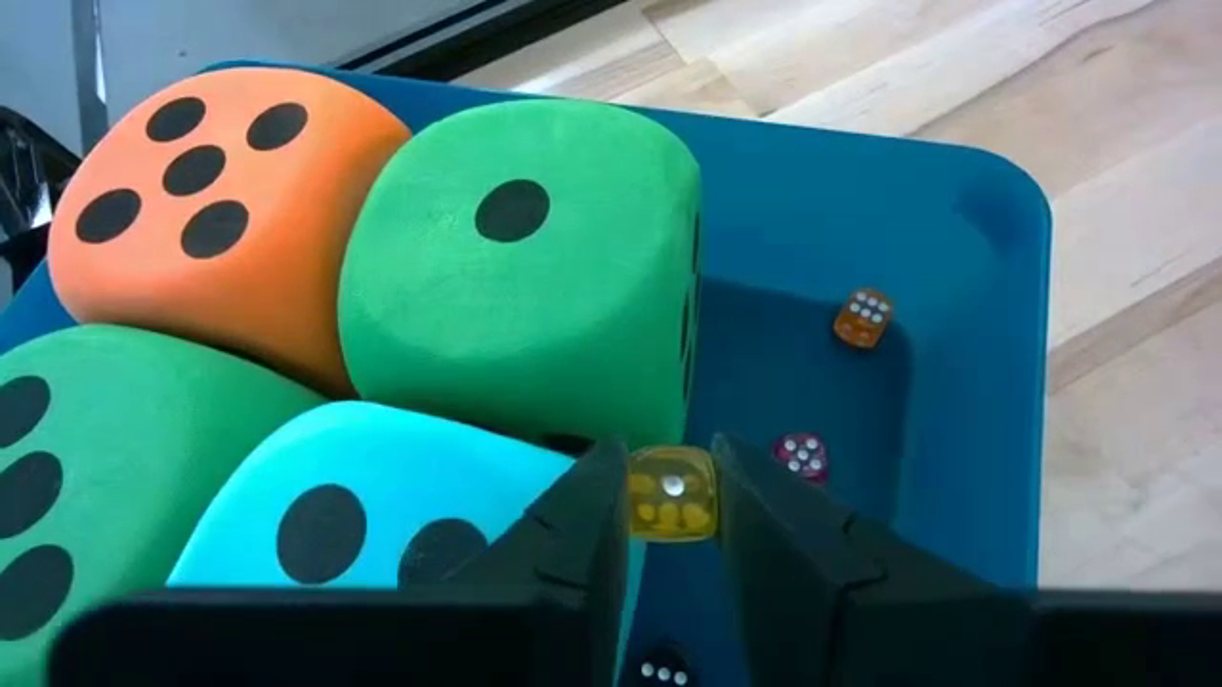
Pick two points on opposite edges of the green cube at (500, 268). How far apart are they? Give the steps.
True size: about 7.8 cm
Edge pixels: (345, 262), (694, 277)
Size in pixels = sqrt((694 - 345)^2 + (277 - 262)^2) = 349 px
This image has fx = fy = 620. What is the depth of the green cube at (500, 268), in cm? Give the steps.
Distance = focal length * true size / size in pixels = 620 * 7.8 / 349 = 13.9 cm
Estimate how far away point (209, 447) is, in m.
0.125
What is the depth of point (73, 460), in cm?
12.4
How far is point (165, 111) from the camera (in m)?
0.167
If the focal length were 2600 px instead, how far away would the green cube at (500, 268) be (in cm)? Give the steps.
Distance = focal length * true size / size in pixels = 2600 * 7.8 / 349 = 58.1 cm
